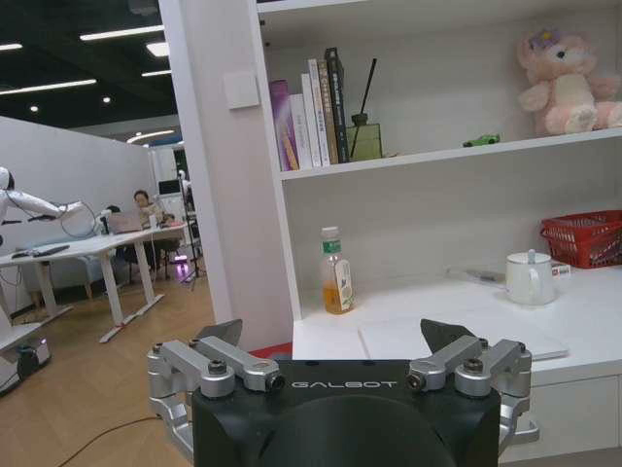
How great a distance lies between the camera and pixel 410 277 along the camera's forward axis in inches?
43.98

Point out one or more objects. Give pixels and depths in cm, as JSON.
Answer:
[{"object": "white mug", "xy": [530, 277], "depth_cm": 78.8}, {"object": "closed silver laptop", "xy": [399, 336], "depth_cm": 72.3}, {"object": "green cap", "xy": [330, 233], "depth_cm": 88.0}, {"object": "red basket", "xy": [585, 238], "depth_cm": 95.3}]

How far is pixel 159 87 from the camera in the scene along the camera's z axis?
217.23 inches

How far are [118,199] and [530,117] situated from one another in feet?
17.27

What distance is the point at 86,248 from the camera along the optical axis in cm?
318.9

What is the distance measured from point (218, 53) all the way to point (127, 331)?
2.75 m

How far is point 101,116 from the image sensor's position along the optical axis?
5584 millimetres

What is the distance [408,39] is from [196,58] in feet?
1.88

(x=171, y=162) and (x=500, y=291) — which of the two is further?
(x=171, y=162)

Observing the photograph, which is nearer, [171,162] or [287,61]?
[287,61]

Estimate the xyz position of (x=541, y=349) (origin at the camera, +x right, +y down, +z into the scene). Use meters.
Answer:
(0.368, 0.176, 0.606)

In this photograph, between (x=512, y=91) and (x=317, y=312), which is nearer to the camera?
(x=317, y=312)

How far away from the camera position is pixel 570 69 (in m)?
0.94

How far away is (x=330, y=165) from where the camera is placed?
2.735ft

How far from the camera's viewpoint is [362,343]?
0.73 metres

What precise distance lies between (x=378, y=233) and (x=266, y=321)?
422 millimetres

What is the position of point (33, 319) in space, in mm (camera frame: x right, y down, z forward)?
(-2657, 763, 3633)

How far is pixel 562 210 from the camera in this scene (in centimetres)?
111.8
